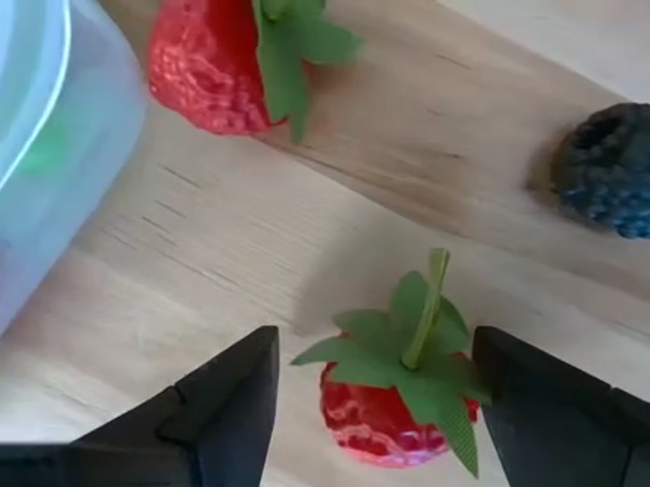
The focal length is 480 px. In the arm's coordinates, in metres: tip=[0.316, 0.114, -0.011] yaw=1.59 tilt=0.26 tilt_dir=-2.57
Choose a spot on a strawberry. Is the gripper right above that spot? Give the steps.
Strawberry: at (393, 385)
Where the gripper would land: (386, 351)
Gap right in the image ≈ 0.002 m
Gap up in the image ≈ -0.002 m
Image right, in the arm's axes = (cos(yaw), sin(yaw)) = (cos(1.59), sin(1.59)) = (-0.019, 1.000)
Image up, in the arm's axes = (-sin(yaw), cos(yaw)) = (-1.000, -0.019)
Move = gap right × image right + gap up × image up = 0.002 × (-0.019, 1.000) + (-0.002) × (-1.000, -0.019) = (0.002, 0.002) m
Goal = tip + move = (0.316, 0.114) + (0.002, 0.002) = (0.318, 0.116) m
Length of the move = √(0.002² + 0.002²) = 0.003 m
Lined up (within 0.02 m)? 0.003 < 0.02, so yes
